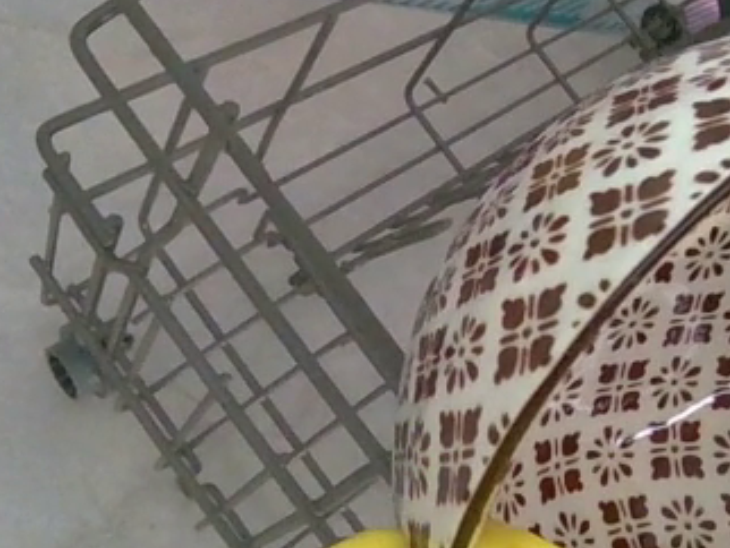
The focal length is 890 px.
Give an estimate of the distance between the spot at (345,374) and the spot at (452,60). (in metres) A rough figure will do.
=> Approx. 0.23 m
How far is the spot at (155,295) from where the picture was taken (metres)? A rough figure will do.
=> Approx. 0.27 m
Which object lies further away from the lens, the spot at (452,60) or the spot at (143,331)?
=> The spot at (452,60)
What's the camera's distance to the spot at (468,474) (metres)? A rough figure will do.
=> Approx. 0.07 m
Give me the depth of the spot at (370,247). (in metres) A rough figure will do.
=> Approx. 0.49 m
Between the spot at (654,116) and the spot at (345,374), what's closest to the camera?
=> The spot at (654,116)
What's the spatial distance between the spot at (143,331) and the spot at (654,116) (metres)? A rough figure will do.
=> Approx. 0.38 m
